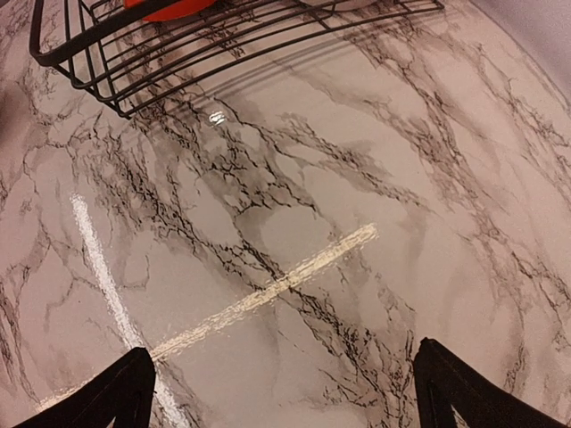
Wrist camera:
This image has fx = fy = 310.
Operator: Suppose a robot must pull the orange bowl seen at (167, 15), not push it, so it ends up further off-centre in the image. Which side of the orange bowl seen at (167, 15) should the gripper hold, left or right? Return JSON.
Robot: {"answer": "left"}
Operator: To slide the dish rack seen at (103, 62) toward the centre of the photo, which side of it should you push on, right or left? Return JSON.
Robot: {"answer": "left"}
